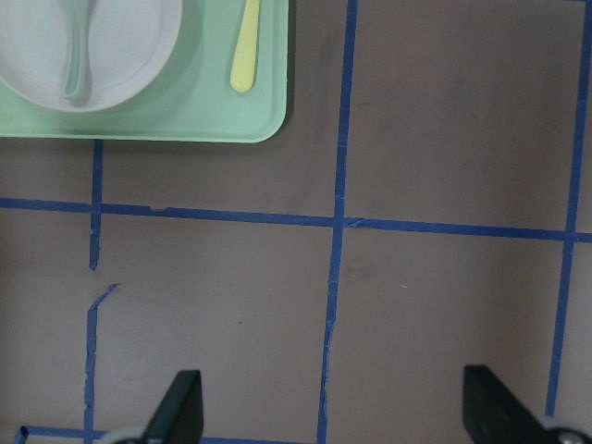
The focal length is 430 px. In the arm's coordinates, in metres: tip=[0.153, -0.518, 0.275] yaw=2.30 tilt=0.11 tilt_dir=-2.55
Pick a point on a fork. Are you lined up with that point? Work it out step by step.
Fork: at (245, 47)
Where the gripper would land: (308, 280)
Offset right in the picture ≈ -0.057 m
Offset up in the picture ≈ 0.231 m
Picture right, in the arm's axes = (cos(yaw), sin(yaw)) = (cos(2.30), sin(2.30)) = (-0.666, 0.746)
Picture up, in the arm's axes = (-sin(yaw), cos(yaw)) = (-0.746, -0.666)
Move = offset right · picture right + offset up · picture up = -0.057 · (-0.666, 0.746) + 0.231 · (-0.746, -0.666) = (-0.134, -0.196) m
Goal = tip + move = (0.153, -0.518) + (-0.134, -0.196) = (0.019, -0.714) m
Distance to move = √((-0.134)² + (-0.196)²) = 0.237 m
Lined up (within 0.02 m)? 0.237 ≥ 0.02, so no
